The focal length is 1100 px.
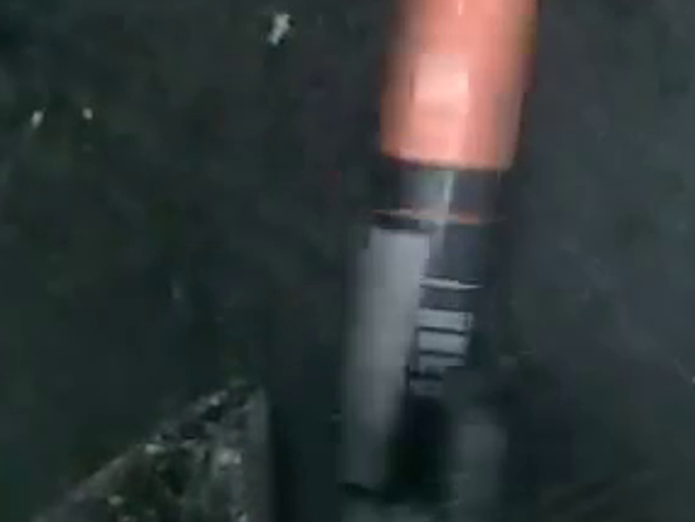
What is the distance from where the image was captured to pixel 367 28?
0.115 meters

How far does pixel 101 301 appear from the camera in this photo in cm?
12.1

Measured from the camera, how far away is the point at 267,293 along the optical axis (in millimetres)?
122

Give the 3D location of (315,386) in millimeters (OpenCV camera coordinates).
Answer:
(-4, 14, 125)

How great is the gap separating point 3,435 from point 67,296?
1.8cm

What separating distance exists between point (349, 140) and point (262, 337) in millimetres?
24

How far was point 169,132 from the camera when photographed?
0.117m

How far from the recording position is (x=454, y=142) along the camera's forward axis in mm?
107

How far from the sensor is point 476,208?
110 mm

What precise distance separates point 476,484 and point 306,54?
0.155 ft

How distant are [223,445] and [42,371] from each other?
0.078ft

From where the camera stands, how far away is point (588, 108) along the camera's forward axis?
0.389ft

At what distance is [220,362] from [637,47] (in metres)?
0.057

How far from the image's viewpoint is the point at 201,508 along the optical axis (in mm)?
107

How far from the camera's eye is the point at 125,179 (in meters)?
0.118

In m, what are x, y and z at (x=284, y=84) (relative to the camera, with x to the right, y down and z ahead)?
(-0.007, -0.019, 0.116)

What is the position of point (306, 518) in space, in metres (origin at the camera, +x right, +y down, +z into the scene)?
(-0.005, 0.030, 0.127)

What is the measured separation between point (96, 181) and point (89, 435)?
2.9 centimetres
